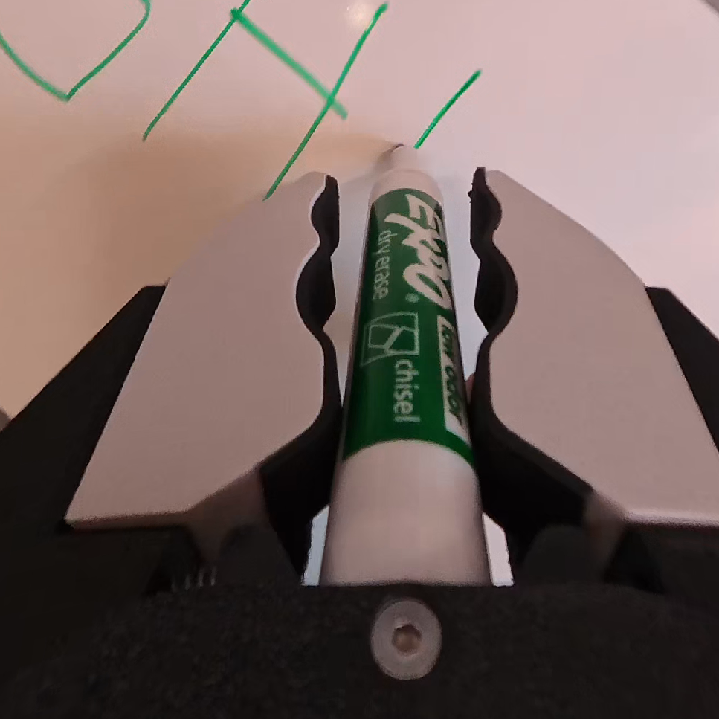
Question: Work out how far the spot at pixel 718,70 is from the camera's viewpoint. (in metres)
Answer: I'd say 0.130 m.

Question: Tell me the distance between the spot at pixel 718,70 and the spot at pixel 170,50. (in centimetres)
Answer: Just about 14.9 cm.

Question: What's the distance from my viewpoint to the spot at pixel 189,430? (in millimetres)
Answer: The spot at pixel 189,430 sits about 77 mm away.

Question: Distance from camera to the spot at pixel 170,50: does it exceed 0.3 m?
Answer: nope

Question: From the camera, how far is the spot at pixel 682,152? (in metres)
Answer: The depth is 0.139 m.

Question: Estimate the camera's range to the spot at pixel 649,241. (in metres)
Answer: 0.148 m from the camera.

